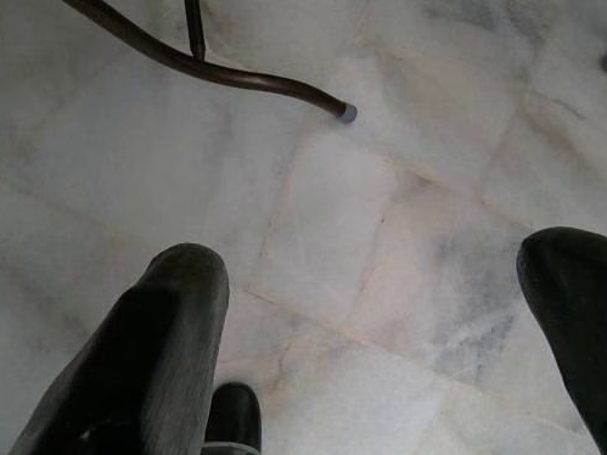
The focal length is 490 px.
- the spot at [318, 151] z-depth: 70.5 centimeters.
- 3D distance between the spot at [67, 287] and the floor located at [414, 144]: 51.7 centimeters.
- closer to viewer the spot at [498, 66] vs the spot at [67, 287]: The spot at [67, 287].
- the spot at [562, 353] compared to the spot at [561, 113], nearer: The spot at [562, 353].
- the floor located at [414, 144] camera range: 72.3 centimeters.
